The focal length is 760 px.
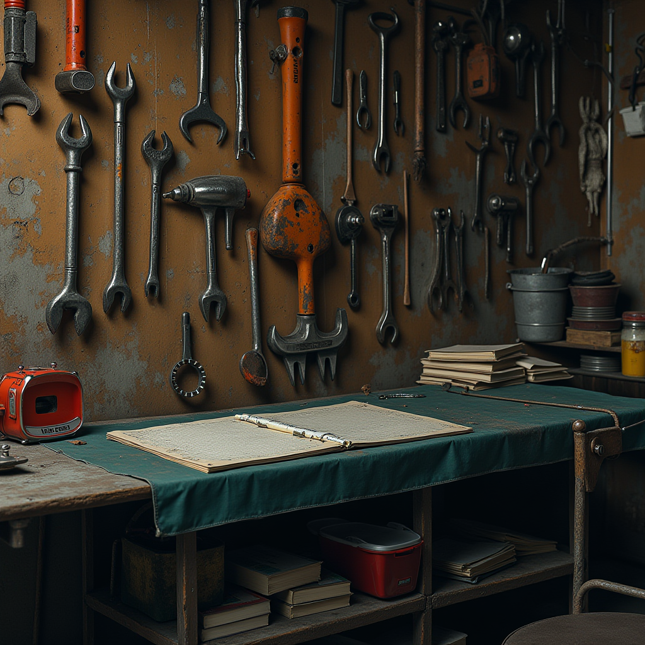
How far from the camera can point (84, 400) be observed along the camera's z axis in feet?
8.42

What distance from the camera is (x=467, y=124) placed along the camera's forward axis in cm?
351

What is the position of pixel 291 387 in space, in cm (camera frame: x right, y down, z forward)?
(-12, 26, 302)

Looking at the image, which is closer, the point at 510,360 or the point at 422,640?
the point at 422,640

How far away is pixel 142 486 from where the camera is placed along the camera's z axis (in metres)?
1.79

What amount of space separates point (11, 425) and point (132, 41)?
4.44 feet

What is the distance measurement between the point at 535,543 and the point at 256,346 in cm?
126

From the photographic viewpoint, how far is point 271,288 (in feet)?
9.73

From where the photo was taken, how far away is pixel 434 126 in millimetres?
3414

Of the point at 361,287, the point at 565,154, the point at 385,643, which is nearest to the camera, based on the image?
the point at 385,643

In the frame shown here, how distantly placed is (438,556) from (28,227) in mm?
1744

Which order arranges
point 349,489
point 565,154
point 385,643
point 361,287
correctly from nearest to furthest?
point 349,489
point 385,643
point 361,287
point 565,154

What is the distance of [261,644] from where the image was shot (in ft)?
6.75

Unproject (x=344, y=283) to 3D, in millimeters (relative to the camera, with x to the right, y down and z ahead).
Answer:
(93, -163, 3164)

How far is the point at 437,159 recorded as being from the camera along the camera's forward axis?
3.43m

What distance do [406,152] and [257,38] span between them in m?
0.82

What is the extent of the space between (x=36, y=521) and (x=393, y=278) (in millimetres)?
1713

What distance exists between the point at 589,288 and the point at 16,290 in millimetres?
2435

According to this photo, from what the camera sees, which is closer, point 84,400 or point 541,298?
point 84,400

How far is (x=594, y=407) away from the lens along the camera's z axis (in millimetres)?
2730

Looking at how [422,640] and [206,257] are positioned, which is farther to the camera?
[206,257]

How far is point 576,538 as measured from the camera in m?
2.58

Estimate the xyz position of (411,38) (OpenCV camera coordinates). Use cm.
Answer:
(39, -124, 332)
